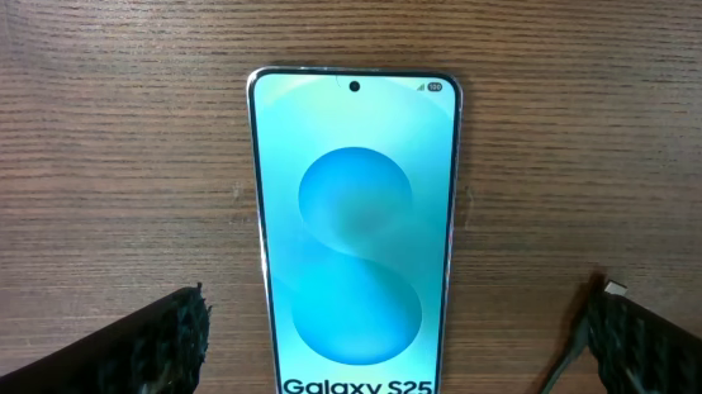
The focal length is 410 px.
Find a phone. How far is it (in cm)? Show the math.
Location: (356, 127)
Opposite edges: (260, 230), (451, 230)
Size in the image = 451 − 260 = 191 px
Physical size ≈ 7.1 cm
Depth = focal length × physical size / size in the image = 410 × 7.1 / 191 = 15.2 cm
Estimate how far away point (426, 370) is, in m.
0.174
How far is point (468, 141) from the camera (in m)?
0.151
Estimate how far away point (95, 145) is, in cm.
14.5
